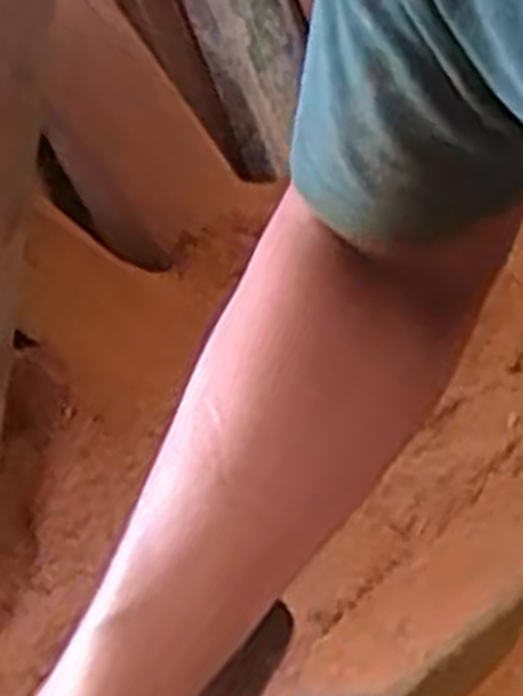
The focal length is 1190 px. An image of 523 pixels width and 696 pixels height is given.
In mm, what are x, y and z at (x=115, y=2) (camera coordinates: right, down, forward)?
(-145, -341, 1146)

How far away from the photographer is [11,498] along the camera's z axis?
1.12 metres

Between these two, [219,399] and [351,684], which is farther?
[351,684]

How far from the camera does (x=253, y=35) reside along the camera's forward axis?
1175 millimetres

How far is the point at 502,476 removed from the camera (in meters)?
1.12

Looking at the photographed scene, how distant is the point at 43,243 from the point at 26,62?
6.71 inches

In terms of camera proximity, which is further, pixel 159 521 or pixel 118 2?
pixel 118 2

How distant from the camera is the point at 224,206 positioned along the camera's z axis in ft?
4.02

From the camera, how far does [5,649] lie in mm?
1110

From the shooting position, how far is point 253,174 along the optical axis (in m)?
1.21

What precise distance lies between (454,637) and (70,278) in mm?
484

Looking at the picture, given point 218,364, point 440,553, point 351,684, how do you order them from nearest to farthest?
point 218,364
point 351,684
point 440,553

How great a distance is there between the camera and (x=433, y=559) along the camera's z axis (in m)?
1.06

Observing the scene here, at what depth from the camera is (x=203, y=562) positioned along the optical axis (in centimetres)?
45.2

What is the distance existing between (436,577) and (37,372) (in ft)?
1.35

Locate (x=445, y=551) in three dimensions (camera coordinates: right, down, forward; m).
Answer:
(0.162, 0.176, 1.068)

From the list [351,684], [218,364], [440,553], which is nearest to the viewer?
[218,364]

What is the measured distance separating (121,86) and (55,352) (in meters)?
0.27

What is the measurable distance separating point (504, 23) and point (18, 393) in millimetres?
862

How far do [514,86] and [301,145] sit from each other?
0.12 m

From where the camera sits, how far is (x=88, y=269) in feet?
3.81

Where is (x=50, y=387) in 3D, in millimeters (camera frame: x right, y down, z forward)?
(-197, 35, 1135)

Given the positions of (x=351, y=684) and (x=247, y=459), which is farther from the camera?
(x=351, y=684)
